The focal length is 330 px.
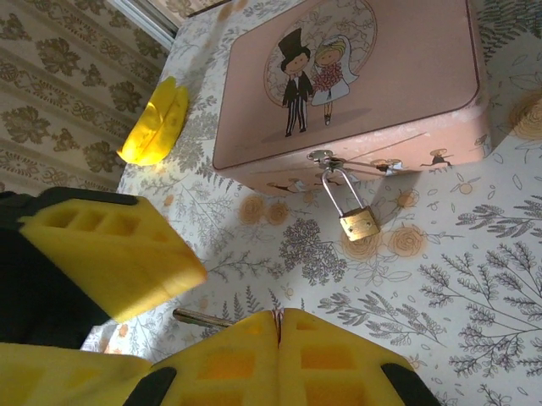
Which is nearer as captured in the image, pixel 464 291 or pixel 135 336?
pixel 464 291

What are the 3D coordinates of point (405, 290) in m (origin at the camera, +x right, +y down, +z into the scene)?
(0.110, 0.074, 0.275)

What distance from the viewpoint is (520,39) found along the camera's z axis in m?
0.284

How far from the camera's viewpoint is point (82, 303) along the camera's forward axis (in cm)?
13.4

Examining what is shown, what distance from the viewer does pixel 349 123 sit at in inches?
10.15

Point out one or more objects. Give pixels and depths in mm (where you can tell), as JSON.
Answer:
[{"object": "pink box", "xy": [356, 80], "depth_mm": 267}, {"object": "small brass padlock", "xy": [358, 223], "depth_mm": 298}, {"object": "key", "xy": [201, 317]}]

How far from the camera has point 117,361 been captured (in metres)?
0.079

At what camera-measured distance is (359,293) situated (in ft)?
0.976

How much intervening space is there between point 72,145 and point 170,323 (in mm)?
428

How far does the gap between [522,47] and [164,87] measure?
1.545ft

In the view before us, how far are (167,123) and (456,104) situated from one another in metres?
0.443

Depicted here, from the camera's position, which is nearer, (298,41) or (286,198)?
(298,41)

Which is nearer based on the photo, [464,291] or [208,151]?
[464,291]

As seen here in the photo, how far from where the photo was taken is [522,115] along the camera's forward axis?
265mm

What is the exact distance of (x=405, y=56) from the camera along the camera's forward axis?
9.69 inches

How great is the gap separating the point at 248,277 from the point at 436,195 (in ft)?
0.702

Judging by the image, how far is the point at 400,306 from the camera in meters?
0.274

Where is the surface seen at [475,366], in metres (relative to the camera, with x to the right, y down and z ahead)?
(0.144, 0.117, 0.232)
